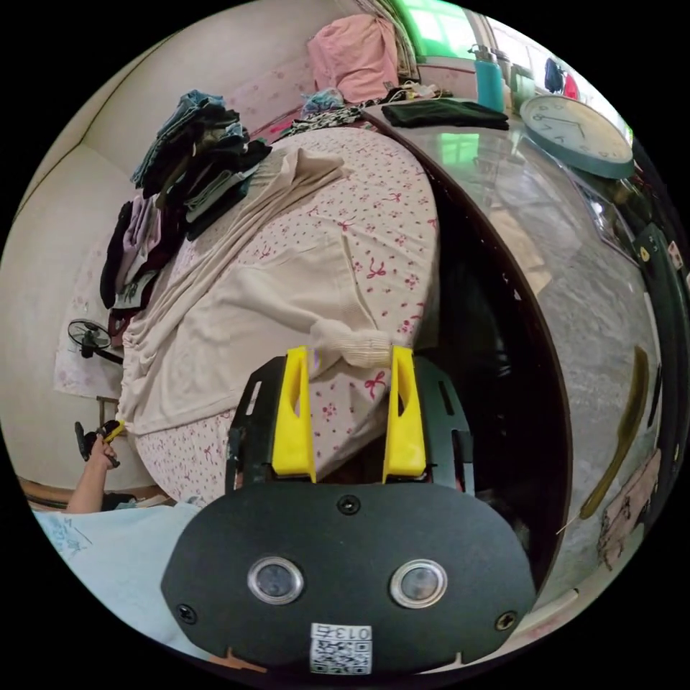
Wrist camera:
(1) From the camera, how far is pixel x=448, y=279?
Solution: about 566 millimetres
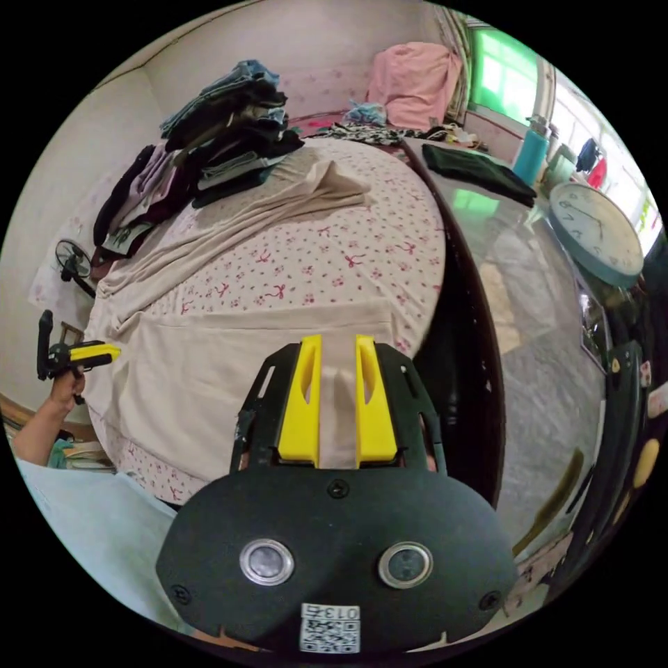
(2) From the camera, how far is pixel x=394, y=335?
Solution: about 205 millimetres
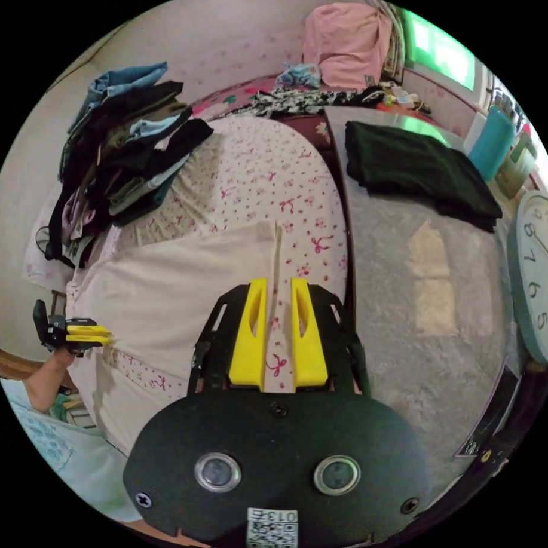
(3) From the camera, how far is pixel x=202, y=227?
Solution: about 259 millimetres
